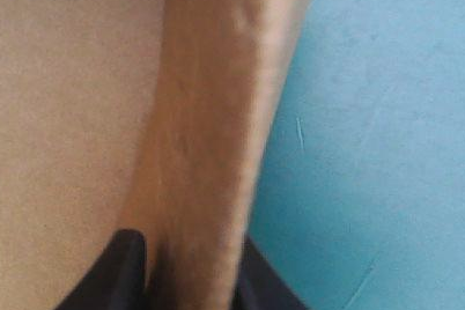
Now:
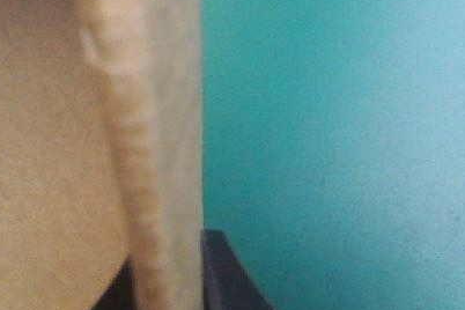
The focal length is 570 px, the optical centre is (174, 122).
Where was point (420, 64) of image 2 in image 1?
out of view
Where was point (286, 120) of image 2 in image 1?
out of view
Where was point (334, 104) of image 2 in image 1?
out of view
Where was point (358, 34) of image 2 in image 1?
out of view
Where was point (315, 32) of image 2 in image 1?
out of view
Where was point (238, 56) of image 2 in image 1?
out of view
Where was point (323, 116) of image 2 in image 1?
out of view
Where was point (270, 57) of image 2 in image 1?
out of view
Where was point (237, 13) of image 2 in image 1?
out of view
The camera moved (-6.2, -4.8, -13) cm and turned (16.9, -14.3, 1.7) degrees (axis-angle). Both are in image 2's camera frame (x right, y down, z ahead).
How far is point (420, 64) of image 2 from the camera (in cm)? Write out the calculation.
Same point in image 1: out of view, so can't triangulate
Estimated depth ≈ 36.9 cm
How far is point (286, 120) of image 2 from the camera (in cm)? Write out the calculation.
Same point in image 1: out of view, so can't triangulate
Estimated depth ≈ 39.5 cm
